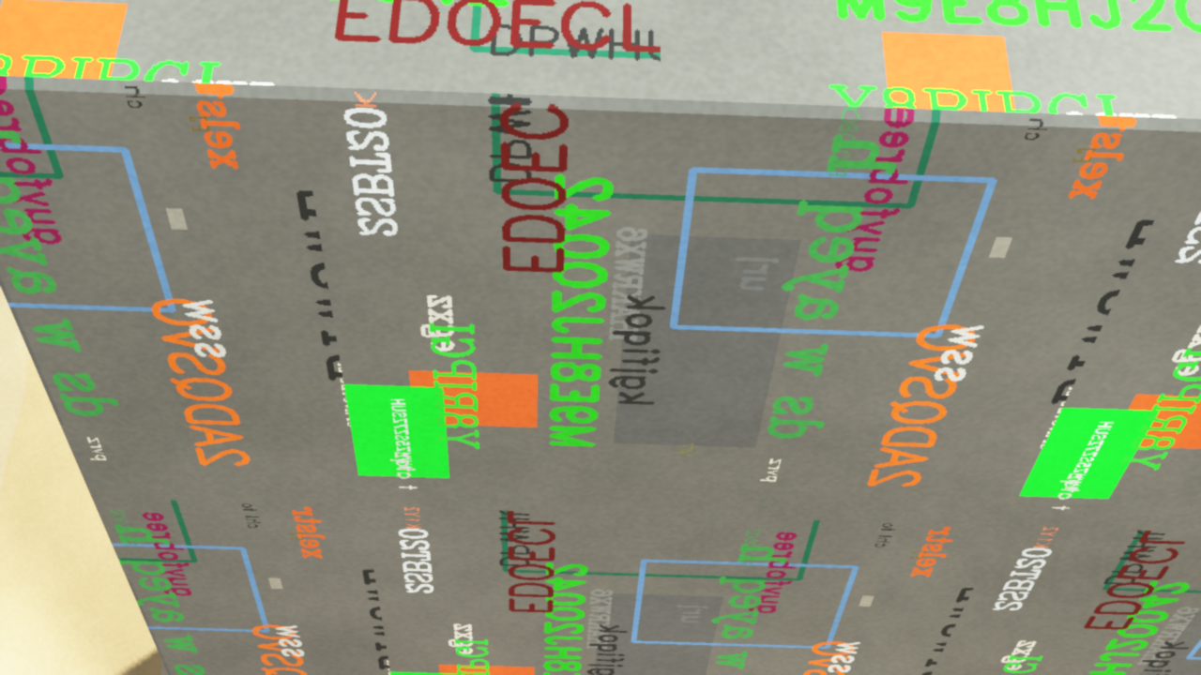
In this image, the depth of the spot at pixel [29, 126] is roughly 6.0 inches.
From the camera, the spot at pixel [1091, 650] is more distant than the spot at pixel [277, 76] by 3.6 inches.
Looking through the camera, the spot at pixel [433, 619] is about 9.3 inches away.
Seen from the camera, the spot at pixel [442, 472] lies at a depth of 7.9 inches.
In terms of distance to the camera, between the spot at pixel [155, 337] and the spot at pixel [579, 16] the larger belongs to the spot at pixel [155, 337].
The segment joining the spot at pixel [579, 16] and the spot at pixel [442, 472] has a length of 2.6 inches.
